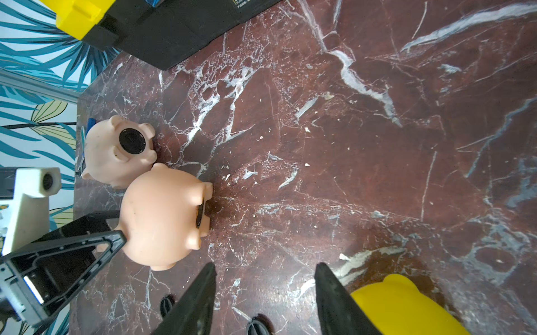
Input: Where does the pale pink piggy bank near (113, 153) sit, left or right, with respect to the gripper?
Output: left
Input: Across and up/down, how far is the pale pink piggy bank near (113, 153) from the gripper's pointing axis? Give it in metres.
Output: left: 0.245 metres, down: 0.033 metres
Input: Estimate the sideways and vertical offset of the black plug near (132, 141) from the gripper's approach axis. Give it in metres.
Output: left: 0.238 metres, down: 0.028 metres
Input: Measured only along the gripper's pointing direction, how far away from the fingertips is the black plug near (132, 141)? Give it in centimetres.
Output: approx. 25.6 centimetres
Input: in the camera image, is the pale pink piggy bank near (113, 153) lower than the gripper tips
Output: no
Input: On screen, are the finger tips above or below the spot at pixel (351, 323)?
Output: above
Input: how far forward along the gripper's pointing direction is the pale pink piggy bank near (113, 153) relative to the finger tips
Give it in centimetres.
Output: approx. 21.4 centimetres
